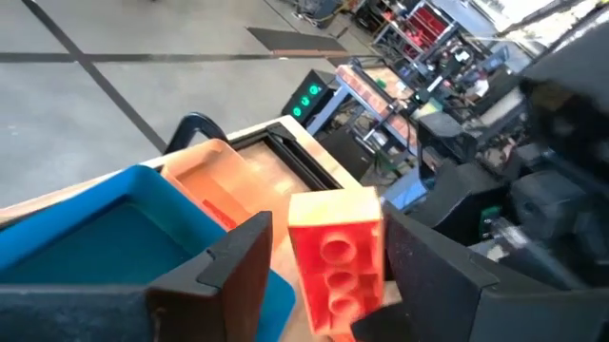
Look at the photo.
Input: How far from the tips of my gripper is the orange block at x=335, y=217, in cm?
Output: 0.5
